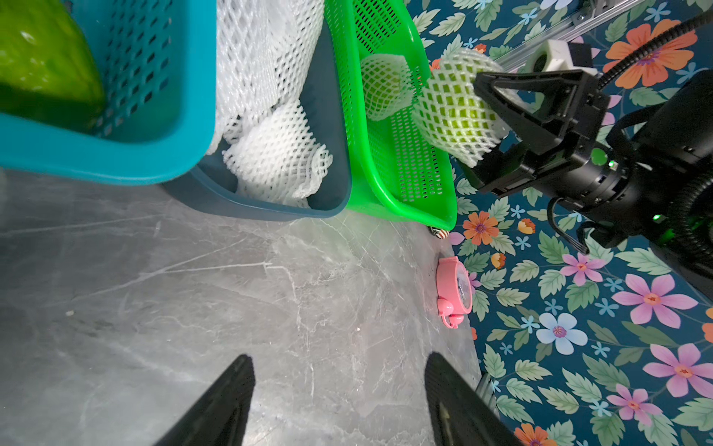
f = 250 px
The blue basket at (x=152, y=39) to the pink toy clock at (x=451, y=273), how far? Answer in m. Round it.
0.55
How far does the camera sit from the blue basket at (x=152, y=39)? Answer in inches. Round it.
5
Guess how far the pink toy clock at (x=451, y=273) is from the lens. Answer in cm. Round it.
53
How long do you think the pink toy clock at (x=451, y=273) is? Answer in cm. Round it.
14
